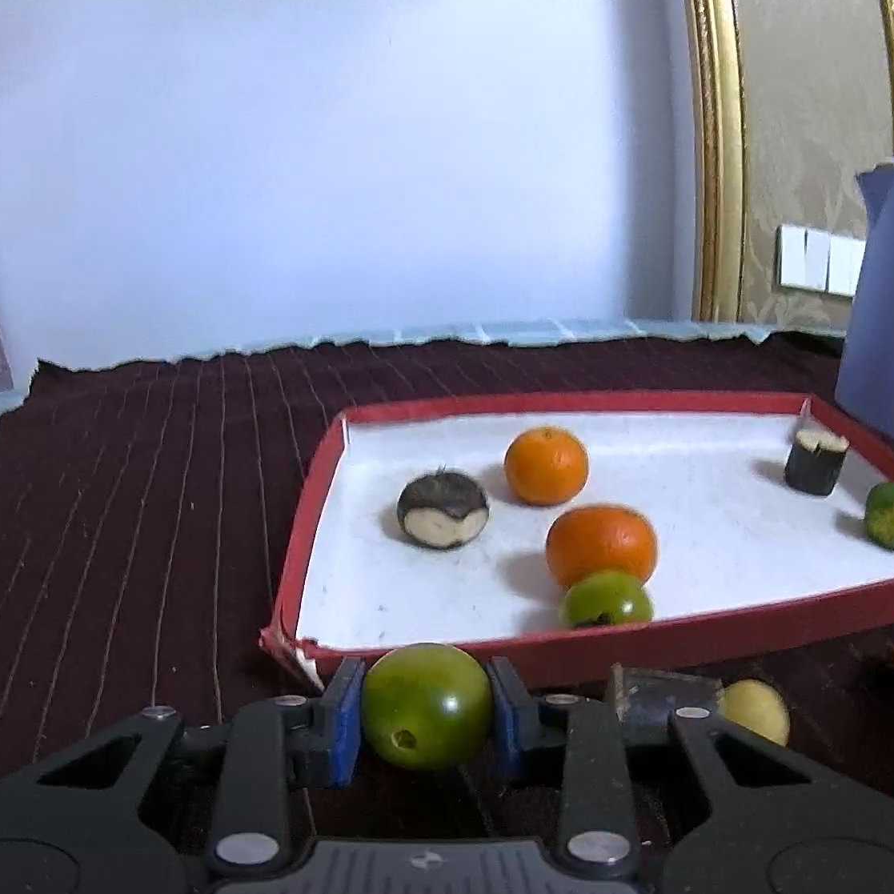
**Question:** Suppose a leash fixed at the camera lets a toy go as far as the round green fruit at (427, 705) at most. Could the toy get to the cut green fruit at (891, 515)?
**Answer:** no

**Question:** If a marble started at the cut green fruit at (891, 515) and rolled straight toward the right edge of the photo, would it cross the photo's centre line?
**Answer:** no

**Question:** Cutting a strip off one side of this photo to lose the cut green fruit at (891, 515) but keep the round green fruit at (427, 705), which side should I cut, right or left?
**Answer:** right

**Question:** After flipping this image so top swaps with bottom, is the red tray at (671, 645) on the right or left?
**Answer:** right

